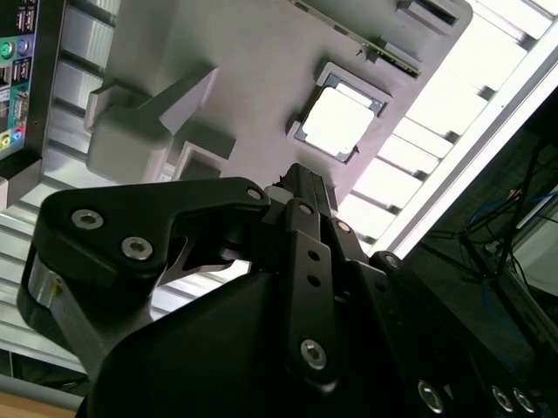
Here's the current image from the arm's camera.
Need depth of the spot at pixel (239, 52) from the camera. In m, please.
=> 0.248m
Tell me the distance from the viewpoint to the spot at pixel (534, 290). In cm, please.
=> 134.1cm
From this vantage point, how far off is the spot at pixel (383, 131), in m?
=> 0.274m
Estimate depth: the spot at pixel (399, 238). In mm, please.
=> 337mm
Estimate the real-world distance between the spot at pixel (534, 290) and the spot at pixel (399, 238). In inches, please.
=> 54.1in
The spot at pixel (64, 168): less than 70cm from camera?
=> Yes
